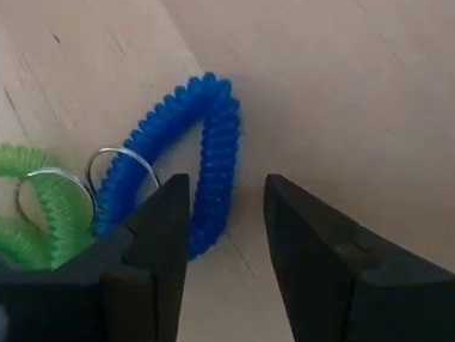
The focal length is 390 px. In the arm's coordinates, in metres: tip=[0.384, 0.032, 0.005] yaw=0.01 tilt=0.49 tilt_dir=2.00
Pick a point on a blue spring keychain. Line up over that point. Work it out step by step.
Blue spring keychain: pixel (195, 164)
Going straight down, the gripper lands at: (232, 201)
Error right in the image ≈ -0.012 m
Error up in the image ≈ 0.010 m
Image right, in the arm's axes = (cos(yaw), sin(yaw)) = (cos(0.01), sin(0.01)) = (1.000, 0.010)
Image up, in the arm's axes = (-sin(yaw), cos(yaw)) = (-0.010, 1.000)
Move = error right · image right + error up · image up = -0.012 · (1.000, 0.010) + 0.010 · (-0.010, 1.000) = (-0.012, 0.010) m
Goal = tip + move = (0.384, 0.032) + (-0.012, 0.010) = (0.372, 0.042) m
Distance to move = √((-0.012)² + 0.010²) = 0.016 m
Lined up to begin with (within 0.02 m)? 0.016 < 0.02, so yes
